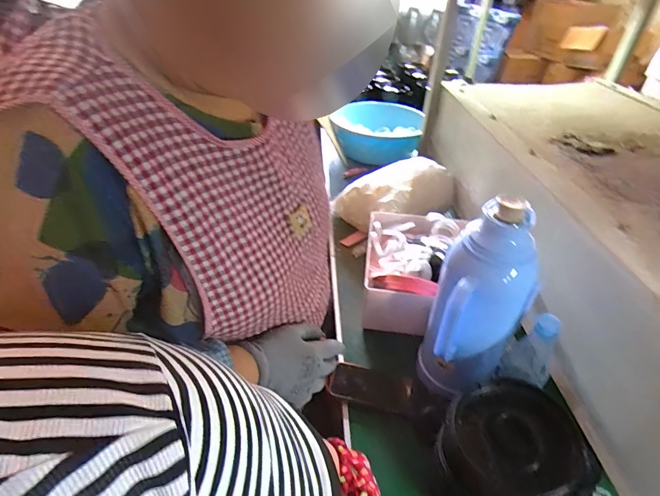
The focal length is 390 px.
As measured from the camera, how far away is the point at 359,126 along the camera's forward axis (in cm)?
156.3

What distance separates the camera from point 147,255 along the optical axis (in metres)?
0.338

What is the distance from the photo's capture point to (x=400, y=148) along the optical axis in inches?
55.50

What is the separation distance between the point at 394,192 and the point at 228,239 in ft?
2.285

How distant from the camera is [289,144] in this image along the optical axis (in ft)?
1.585

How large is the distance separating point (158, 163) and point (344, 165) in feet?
3.872

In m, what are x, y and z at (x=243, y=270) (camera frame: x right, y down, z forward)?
(-0.091, 0.024, 0.406)

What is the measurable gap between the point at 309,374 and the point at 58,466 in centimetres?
35.0

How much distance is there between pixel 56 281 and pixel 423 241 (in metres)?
0.708

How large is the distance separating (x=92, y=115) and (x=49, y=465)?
0.813 feet

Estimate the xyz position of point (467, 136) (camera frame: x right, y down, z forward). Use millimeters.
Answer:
(397, -323, 1117)

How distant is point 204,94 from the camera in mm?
366

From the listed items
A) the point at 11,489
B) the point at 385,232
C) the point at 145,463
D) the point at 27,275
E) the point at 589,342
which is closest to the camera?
the point at 11,489

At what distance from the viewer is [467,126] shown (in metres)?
1.114

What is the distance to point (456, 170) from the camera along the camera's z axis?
1.164 meters

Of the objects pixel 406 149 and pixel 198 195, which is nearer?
pixel 198 195

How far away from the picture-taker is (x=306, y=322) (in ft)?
1.768

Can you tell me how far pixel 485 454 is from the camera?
472 mm

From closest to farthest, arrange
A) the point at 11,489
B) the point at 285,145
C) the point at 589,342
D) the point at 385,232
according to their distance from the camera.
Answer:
the point at 11,489, the point at 285,145, the point at 589,342, the point at 385,232

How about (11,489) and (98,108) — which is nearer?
(11,489)

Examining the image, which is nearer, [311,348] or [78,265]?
[78,265]

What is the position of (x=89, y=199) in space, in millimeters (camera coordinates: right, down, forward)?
(-186, -37, 299)

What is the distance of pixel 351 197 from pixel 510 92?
1.924ft
